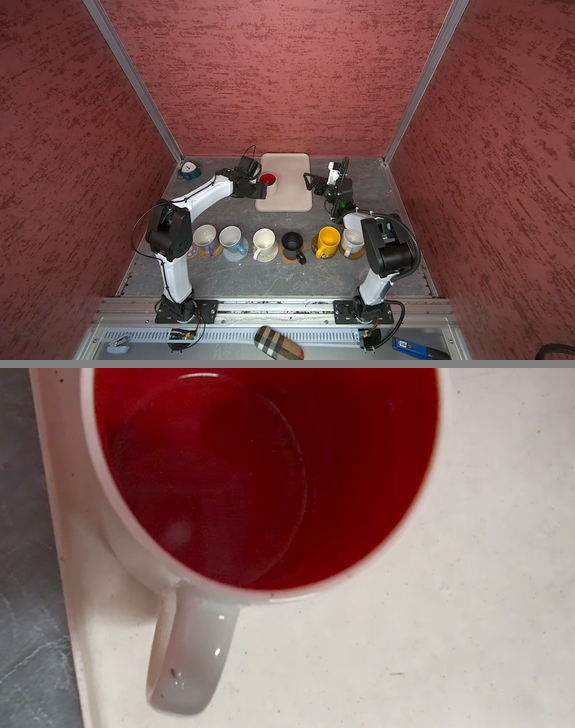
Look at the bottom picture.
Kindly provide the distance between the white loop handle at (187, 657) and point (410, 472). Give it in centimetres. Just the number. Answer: 6.8
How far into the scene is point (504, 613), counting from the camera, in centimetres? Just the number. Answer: 23.0
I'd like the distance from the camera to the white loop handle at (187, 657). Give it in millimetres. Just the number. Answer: 116
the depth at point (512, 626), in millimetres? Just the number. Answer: 231
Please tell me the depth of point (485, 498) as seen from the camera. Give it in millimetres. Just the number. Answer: 232
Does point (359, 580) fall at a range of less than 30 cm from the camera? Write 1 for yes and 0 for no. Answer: 1
